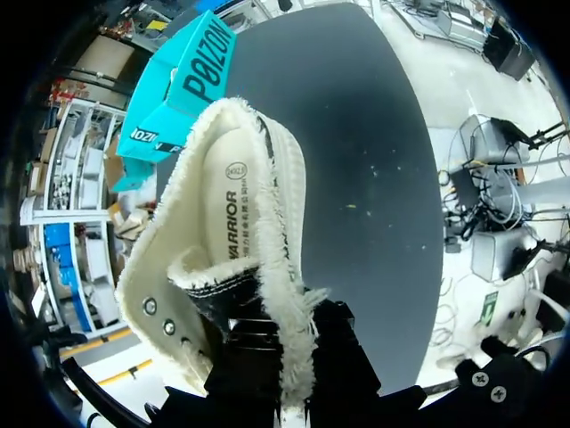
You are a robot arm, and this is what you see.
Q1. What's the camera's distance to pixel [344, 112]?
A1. around 27.0 centimetres

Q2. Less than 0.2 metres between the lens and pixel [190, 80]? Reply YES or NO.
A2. NO

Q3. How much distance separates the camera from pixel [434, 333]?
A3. around 78.8 centimetres

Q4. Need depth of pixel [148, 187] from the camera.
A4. around 129.5 centimetres

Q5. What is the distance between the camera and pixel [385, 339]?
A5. around 25.0 centimetres

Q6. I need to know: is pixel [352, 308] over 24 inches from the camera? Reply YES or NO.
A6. NO

